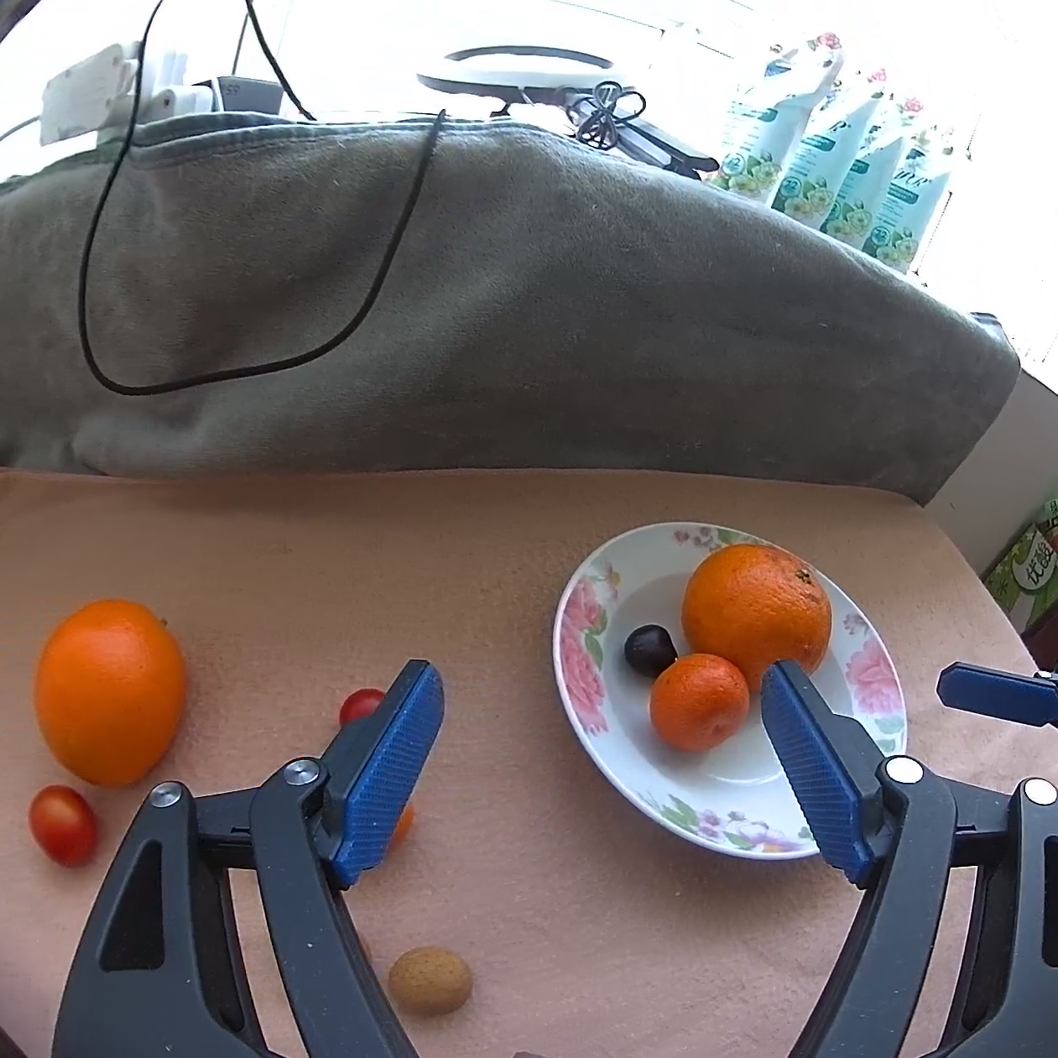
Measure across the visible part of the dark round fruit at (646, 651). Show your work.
True size ≈ 2.2 cm
Endpoints: (629, 666), (668, 633)
Apparent size = √((668 − 629)² + (666 − 633)²) = 51 px
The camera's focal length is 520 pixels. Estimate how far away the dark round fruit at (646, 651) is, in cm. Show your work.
Depth = focal length × true size / apparent size = 520 × 2.2 / 51 = 22.4 cm
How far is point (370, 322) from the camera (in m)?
0.192
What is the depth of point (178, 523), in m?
0.199
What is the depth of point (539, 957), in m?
0.127
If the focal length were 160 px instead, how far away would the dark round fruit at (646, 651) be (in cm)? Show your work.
Depth = focal length × true size / apparent size = 160 × 2.2 / 51 = 6.9 cm
